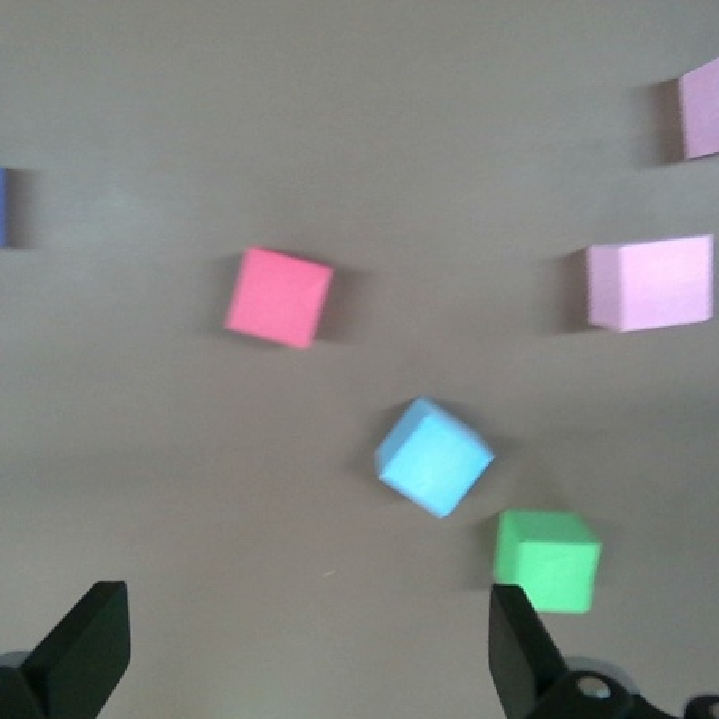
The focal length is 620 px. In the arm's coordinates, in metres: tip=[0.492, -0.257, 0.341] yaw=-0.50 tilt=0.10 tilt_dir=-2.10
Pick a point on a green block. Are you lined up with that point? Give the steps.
Green block: pixel (547, 563)
Where the gripper would land: (335, 383)
Gap right in the image ≈ 0.163 m
Gap up in the image ≈ -0.133 m
Image right, in the arm's axes = (cos(yaw), sin(yaw)) = (cos(-0.50), sin(-0.50)) = (0.878, -0.479)
Image up, in the arm's axes = (-sin(yaw), cos(yaw)) = (0.479, 0.878)
Move = gap right × image right + gap up × image up = 0.163 × (0.878, -0.479) + (-0.133) × (0.479, 0.878) = (0.079, -0.195) m
Target = tip + move = (0.492, -0.257) + (0.079, -0.195) = (0.571, -0.452) m
Distance to move = √(0.079² + (-0.195)²) = 0.210 m
Lined up (within 0.02 m)? 0.210 ≥ 0.02, so no
